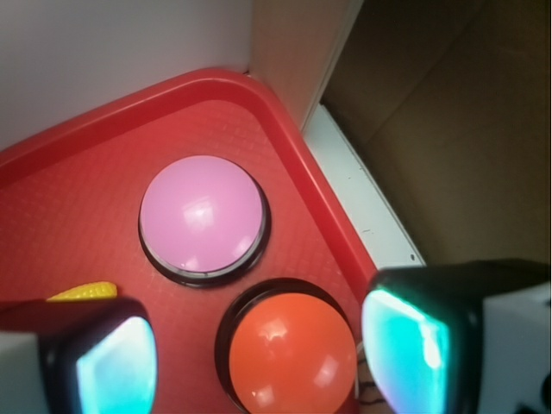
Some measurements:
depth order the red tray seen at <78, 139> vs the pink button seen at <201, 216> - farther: the red tray
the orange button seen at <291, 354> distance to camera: 14.7 centimeters
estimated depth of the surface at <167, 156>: 20.7 centimeters
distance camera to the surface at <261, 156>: 21.3 centimeters
